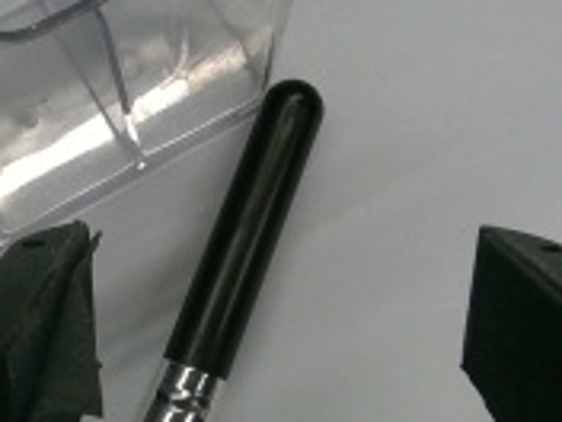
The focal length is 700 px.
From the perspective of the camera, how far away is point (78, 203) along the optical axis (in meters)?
0.178

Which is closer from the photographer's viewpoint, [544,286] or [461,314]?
[544,286]

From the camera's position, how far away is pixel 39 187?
15.6 cm

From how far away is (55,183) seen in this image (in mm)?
161

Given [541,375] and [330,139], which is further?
[330,139]

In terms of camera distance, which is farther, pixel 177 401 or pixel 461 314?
pixel 461 314

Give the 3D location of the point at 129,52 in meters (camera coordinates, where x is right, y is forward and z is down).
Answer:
(-0.027, 0.121, -0.028)

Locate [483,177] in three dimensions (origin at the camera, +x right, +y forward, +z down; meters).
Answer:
(0.054, 0.195, -0.009)

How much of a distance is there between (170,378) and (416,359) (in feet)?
0.209

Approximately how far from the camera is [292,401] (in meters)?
0.172

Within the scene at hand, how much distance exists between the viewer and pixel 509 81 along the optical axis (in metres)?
0.203

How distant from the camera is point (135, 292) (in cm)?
17.4

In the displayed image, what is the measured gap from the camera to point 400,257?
0.186m

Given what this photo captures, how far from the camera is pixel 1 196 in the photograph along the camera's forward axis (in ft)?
0.485

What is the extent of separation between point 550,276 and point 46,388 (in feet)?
0.203

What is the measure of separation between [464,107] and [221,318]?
9.2cm

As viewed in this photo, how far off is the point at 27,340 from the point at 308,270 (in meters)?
0.115
